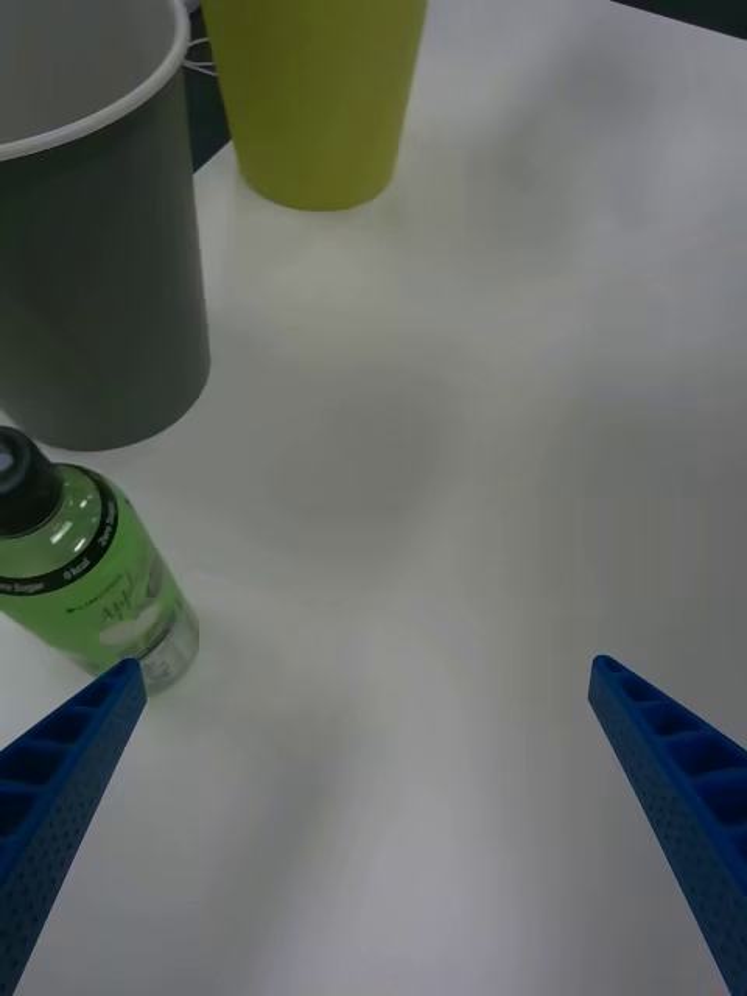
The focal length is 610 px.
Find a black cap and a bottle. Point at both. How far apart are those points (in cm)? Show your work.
Black cap: pixel (30, 489), depth ≈ 19.3 cm
Bottle: pixel (77, 562), depth ≈ 21.8 cm
Offset across the image ≈ 2.6 cm
Depth offset = 21.8 − 19.3 = 2.5 cm
Distance = √(offset across the image² + depth offset²) = √(2.6² + 2.5²) = 3.6 cm
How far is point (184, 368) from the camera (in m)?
0.425
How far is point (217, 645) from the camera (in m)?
0.372
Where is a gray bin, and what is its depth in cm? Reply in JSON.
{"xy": [101, 308], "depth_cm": 32.6}
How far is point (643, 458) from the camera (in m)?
0.456
